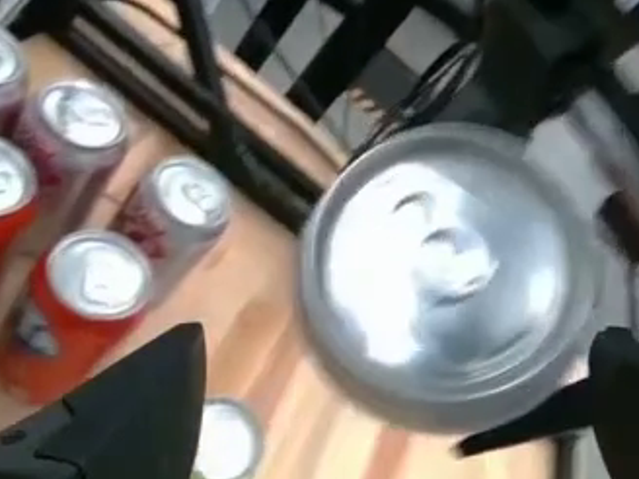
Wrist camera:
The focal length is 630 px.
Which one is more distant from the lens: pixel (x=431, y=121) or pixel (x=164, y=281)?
pixel (x=164, y=281)

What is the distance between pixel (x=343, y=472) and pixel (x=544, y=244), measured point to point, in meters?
0.484 metres

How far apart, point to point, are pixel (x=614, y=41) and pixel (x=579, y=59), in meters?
0.012 metres

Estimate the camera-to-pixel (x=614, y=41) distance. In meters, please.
0.179 metres

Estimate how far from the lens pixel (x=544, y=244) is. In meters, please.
0.122 metres

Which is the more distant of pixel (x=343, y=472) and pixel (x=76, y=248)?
pixel (x=343, y=472)

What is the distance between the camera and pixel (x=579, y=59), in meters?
0.179 metres

